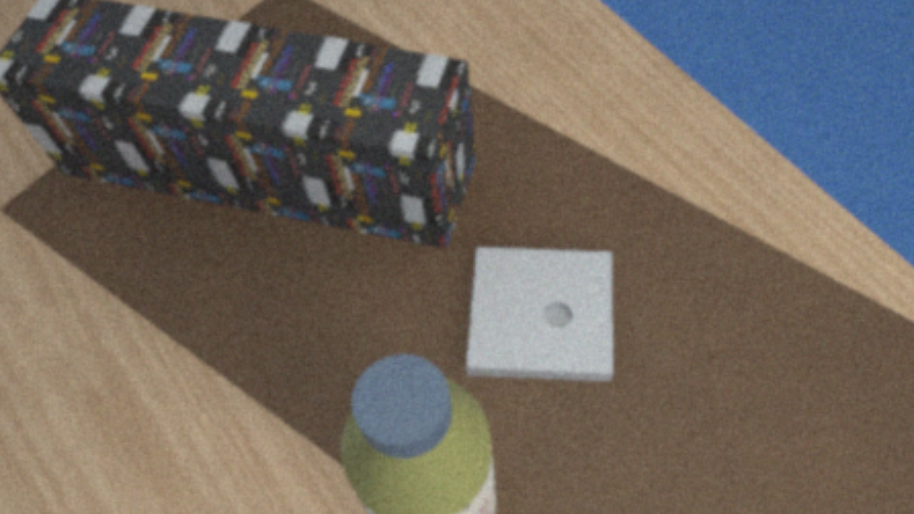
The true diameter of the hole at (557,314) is 15 millimeters.
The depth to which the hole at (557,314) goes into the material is 6 millimeters.
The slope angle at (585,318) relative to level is 0°.
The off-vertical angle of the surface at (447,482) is 27°.
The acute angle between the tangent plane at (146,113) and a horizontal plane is 89°.
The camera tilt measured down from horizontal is 57°.
